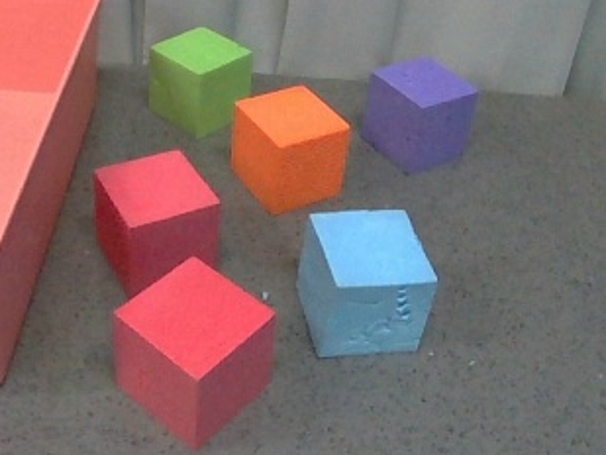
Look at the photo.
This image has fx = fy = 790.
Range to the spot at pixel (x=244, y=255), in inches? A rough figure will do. about 21 inches
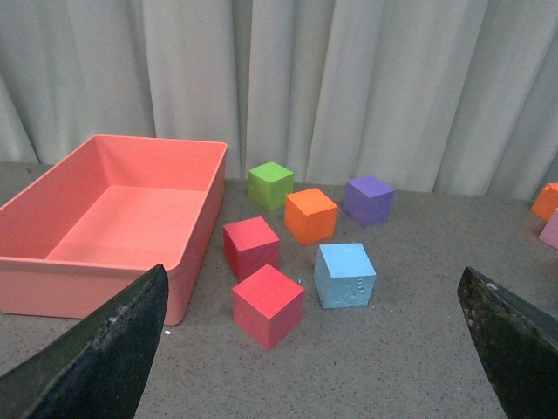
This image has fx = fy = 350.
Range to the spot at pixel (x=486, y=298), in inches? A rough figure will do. about 3 inches
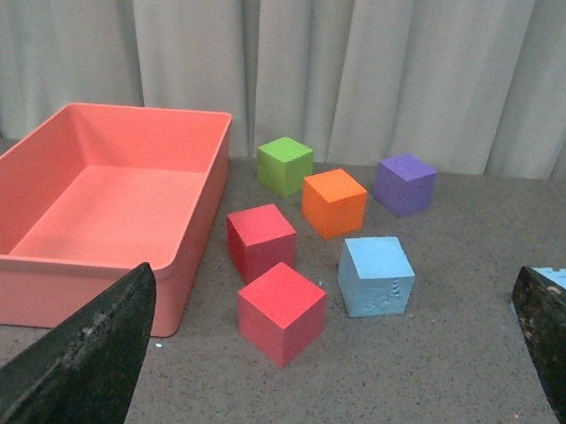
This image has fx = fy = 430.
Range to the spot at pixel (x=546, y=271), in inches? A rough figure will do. about 17 inches
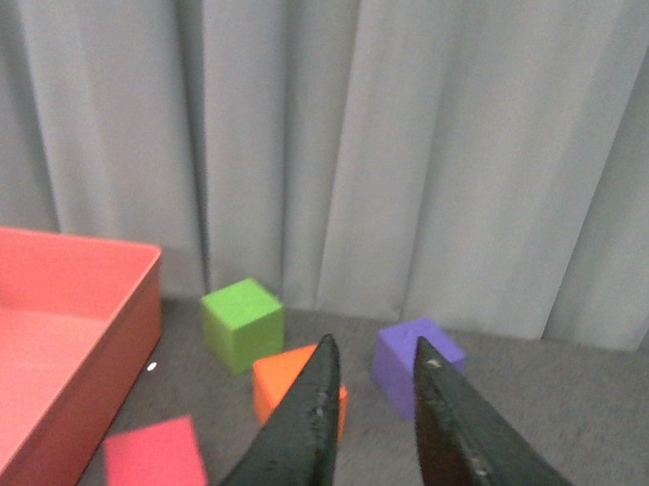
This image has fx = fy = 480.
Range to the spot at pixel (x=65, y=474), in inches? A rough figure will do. about 14 inches
